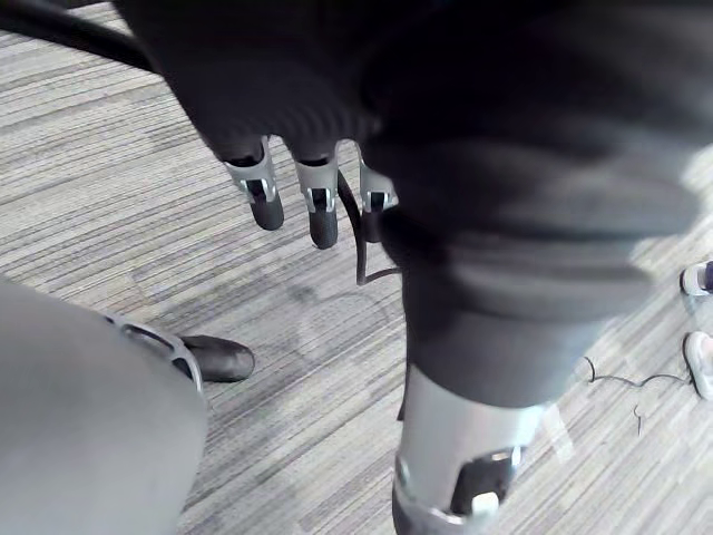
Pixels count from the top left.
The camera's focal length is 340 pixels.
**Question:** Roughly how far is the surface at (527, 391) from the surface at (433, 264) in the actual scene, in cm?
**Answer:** Approximately 4.0 centimetres.

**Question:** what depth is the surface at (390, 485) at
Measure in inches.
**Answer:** Approximately 27.0 inches.

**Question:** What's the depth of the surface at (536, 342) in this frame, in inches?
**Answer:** Approximately 3.0 inches.

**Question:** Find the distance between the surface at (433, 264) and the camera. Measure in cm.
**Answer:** Approximately 7.5 centimetres.

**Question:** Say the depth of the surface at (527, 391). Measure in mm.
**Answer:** Approximately 83 millimetres.

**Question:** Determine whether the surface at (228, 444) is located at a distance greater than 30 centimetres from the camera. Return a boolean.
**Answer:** True

